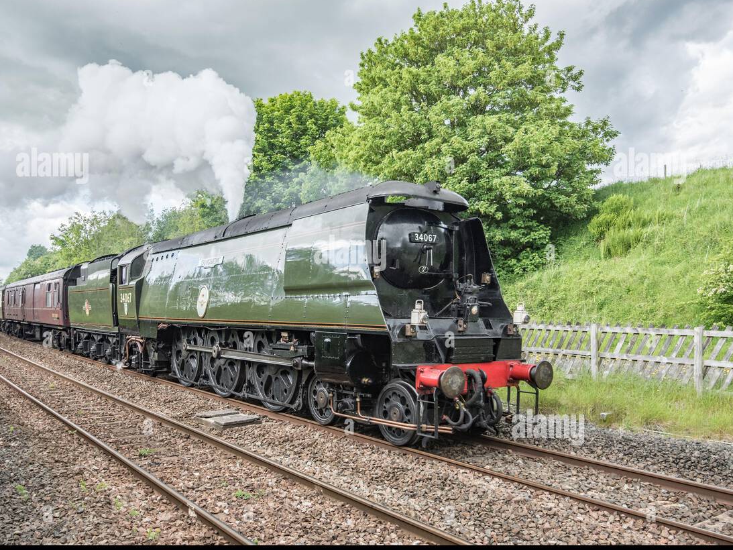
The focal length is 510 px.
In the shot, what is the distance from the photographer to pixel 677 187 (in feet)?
52.6

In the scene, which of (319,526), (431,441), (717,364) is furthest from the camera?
(717,364)

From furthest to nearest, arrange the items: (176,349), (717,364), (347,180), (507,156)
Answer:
(347,180) > (507,156) > (176,349) > (717,364)

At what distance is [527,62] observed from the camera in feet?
53.1

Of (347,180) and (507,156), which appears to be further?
(347,180)

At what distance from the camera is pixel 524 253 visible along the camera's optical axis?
15428 mm

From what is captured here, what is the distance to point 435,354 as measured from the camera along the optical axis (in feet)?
20.6

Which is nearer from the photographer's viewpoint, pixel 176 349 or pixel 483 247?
pixel 483 247

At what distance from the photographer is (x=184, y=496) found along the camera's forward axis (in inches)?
189

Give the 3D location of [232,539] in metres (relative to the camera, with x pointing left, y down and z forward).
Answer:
(1.06, 2.09, 3.93)

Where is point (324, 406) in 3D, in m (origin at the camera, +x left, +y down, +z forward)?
(0.62, 1.95, 7.44)

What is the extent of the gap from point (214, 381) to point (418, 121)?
1009cm

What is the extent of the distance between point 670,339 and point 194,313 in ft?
29.2

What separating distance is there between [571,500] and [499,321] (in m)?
3.05

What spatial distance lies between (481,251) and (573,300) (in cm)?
616

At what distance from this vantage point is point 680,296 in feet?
36.0

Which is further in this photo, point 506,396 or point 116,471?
point 506,396

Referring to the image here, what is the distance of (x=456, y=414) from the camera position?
6.55 m

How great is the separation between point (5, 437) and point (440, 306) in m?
6.57

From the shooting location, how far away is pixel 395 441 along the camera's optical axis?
6432 millimetres

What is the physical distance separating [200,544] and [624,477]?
428 cm

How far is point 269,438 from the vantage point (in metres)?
6.96

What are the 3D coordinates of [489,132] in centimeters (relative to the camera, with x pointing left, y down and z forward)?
(-355, -413, 1490)
